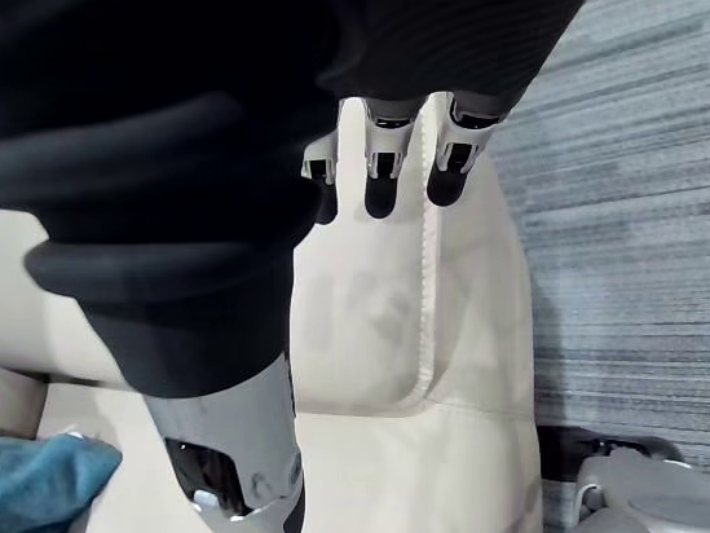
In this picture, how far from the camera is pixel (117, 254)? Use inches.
2.0 in.
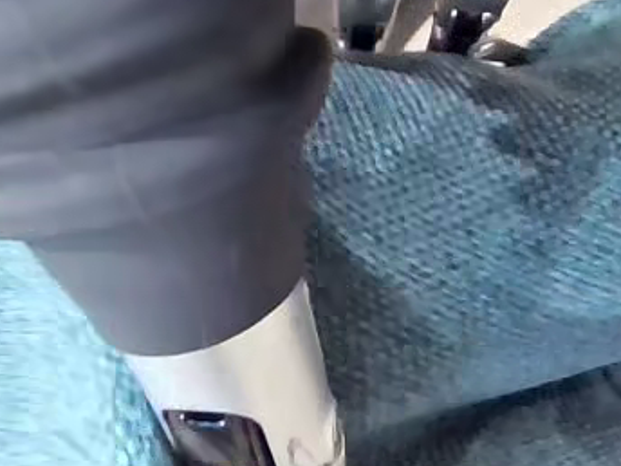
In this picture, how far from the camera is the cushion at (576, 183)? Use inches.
3.4 in.
